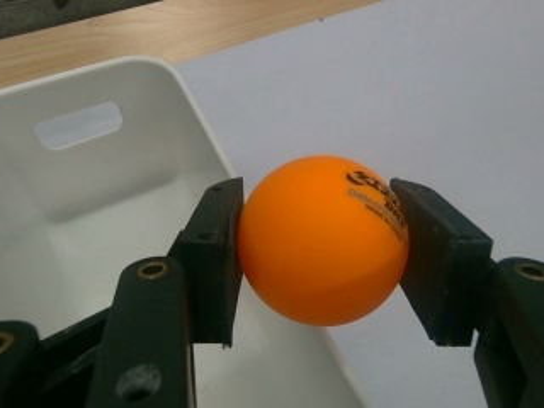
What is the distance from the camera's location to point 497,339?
7.0 centimetres

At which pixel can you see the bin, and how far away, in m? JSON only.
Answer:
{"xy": [63, 196], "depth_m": 0.218}

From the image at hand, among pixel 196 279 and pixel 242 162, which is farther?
pixel 242 162

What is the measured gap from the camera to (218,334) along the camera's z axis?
0.267ft

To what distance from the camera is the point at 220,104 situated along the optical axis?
0.980ft

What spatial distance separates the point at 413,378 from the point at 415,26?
323 mm

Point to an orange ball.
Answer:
(323, 238)

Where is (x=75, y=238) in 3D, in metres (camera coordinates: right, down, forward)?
(-0.121, 0.022, 0.230)

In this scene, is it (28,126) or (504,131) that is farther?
(504,131)

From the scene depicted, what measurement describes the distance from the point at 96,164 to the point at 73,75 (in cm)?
5.8

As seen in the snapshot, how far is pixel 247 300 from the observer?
22.6 cm

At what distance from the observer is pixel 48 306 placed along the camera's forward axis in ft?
0.65

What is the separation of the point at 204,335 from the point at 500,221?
26.9 cm

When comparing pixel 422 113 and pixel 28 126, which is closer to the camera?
pixel 28 126

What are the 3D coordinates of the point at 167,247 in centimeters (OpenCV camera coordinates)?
(-6.6, 2.8, 23.6)

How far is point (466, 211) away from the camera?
0.901 ft

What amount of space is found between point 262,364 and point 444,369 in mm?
112

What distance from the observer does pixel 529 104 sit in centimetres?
33.3

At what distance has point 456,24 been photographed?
37.2 cm
